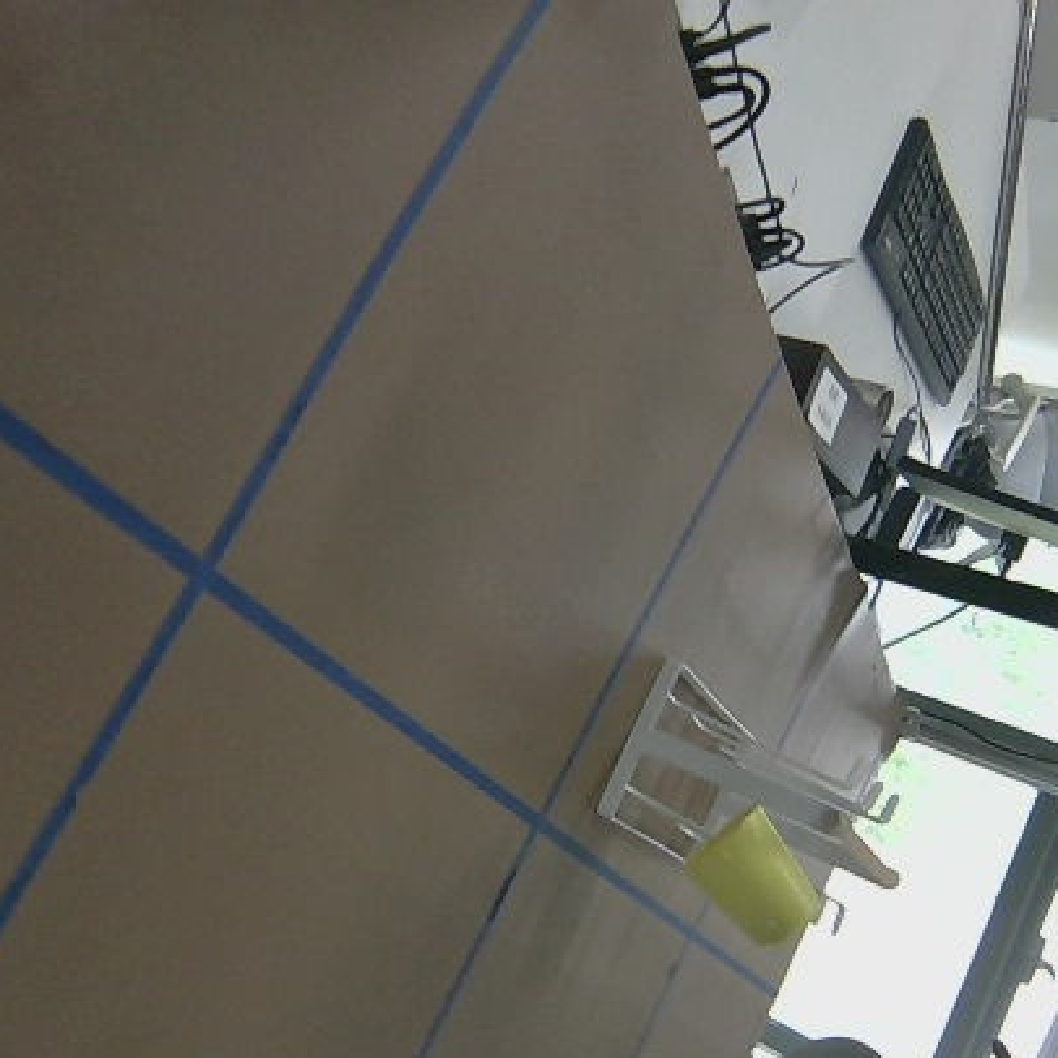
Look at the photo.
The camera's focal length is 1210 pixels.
Width of the yellow cup at (743, 866) please. A rough figure will do.
Answer: ~9 cm
Camera distance of the yellow cup at (743, 866)? A rough figure will do.
Answer: ~87 cm
